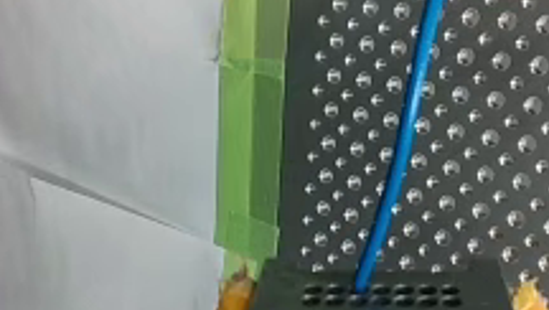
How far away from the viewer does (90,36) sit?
0.57 metres

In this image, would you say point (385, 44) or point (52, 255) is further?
point (52, 255)

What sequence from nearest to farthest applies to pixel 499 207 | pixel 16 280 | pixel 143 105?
1. pixel 499 207
2. pixel 143 105
3. pixel 16 280

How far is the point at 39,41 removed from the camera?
1.992 feet

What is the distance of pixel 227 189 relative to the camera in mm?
507

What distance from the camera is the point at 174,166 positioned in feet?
1.75

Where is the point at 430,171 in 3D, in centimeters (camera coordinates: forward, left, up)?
(41.8, -8.6, -0.9)

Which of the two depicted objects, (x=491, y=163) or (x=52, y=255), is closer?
(x=491, y=163)

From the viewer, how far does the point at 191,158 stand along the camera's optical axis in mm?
524

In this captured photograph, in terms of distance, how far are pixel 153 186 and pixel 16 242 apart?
0.583 ft

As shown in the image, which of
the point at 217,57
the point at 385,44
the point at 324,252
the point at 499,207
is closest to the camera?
the point at 499,207

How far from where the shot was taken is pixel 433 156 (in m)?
0.41

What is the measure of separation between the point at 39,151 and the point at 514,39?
39.7 cm

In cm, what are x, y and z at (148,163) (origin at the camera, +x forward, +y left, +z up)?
(55.0, 8.7, -0.7)

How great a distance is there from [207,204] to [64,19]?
0.18m

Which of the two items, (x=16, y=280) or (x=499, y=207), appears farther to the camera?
(x=16, y=280)

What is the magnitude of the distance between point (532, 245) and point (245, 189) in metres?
0.19

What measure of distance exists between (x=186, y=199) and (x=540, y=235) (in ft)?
0.81

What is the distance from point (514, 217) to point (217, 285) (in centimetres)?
22.0

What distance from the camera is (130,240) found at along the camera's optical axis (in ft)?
1.88

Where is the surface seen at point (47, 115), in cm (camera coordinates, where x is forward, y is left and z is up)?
(61.6, 17.2, 2.9)

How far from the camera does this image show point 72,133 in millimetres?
600

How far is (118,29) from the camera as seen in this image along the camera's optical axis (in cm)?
55.1
